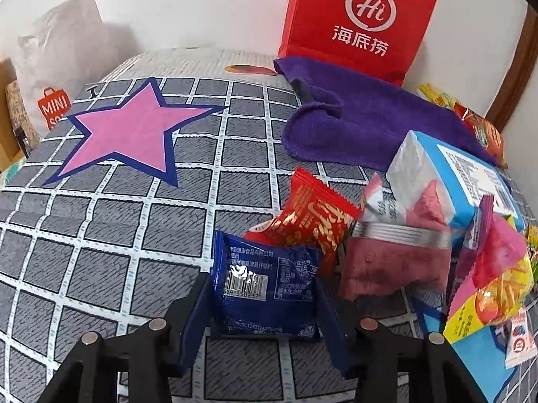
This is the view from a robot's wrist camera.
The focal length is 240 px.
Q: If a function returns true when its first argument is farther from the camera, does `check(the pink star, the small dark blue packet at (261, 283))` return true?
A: Yes
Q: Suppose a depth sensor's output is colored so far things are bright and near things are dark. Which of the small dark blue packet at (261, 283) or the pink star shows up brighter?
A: The pink star
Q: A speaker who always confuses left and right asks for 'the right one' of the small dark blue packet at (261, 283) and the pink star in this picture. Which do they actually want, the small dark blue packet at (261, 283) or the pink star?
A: The pink star
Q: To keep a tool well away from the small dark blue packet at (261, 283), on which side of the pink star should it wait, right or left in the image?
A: Left
